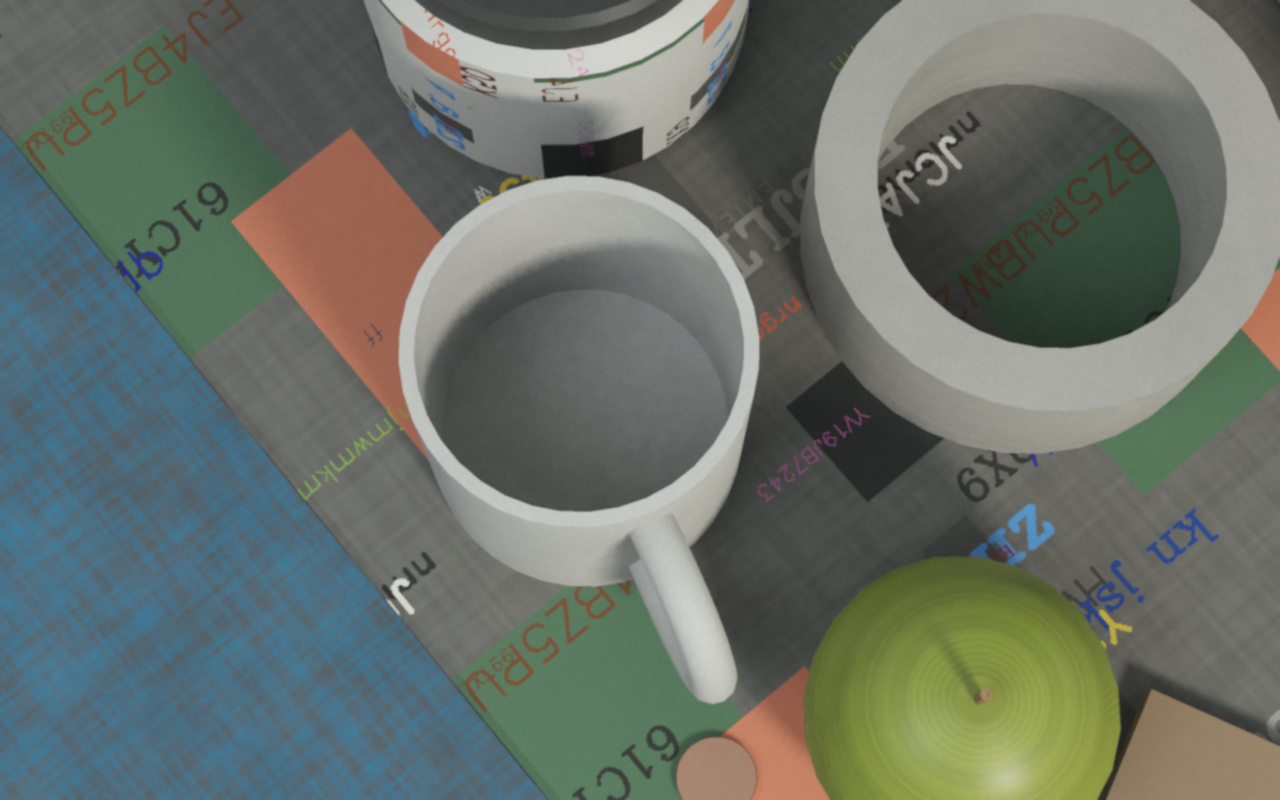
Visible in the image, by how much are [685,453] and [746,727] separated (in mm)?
64

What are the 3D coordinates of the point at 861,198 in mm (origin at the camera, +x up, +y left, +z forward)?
(44, -48, 562)

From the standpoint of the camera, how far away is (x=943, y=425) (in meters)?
0.589

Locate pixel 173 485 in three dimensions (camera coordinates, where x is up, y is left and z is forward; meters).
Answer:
(-0.043, 0.237, 1.319)

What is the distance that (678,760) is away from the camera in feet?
1.916

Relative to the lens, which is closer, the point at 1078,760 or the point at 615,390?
the point at 1078,760

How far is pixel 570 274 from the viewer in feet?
1.931

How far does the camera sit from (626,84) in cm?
55.0

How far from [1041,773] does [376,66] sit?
231 millimetres

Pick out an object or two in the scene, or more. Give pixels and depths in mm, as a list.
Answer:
- mug (588,394): 597 mm

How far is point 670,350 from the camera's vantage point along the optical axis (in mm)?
600

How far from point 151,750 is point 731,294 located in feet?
2.737

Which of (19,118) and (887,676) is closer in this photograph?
(887,676)

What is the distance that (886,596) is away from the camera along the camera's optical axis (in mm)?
543

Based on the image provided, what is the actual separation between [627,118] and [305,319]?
0.304 ft

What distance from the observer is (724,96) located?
61.7 centimetres

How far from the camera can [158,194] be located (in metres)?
0.611

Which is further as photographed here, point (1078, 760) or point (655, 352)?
point (655, 352)
